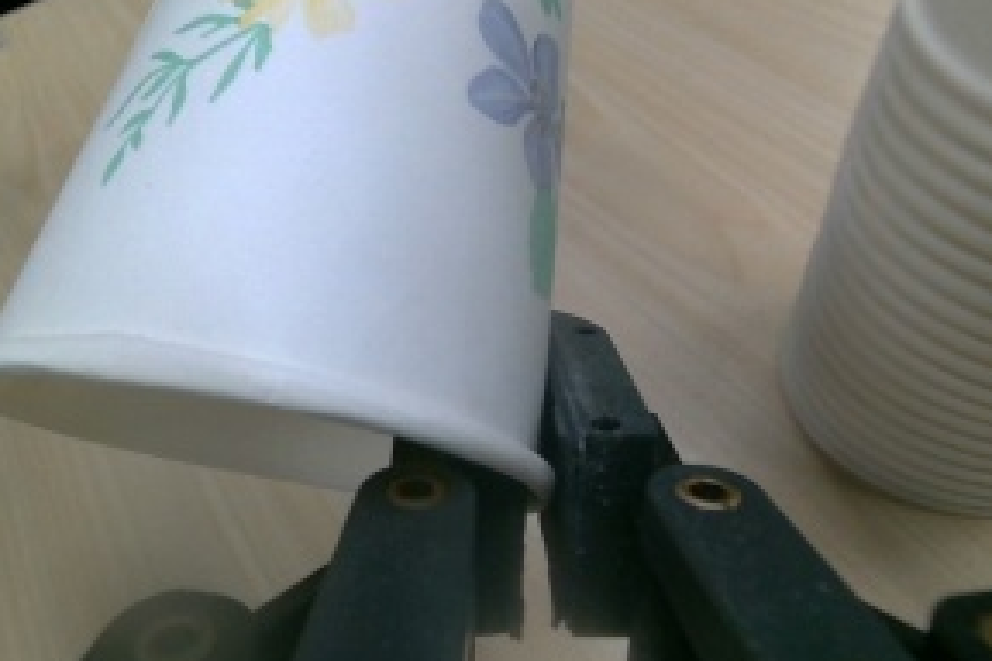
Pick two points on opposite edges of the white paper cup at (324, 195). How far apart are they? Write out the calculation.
Actual size ≈ 5.6 cm
Edges: (68, 184), (553, 205)
Size in pixels = √((553 − 68)² + (205 − 184)²) = 485 px
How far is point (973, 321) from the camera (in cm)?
12.4
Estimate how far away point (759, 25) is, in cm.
28.8
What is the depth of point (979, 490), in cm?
15.5
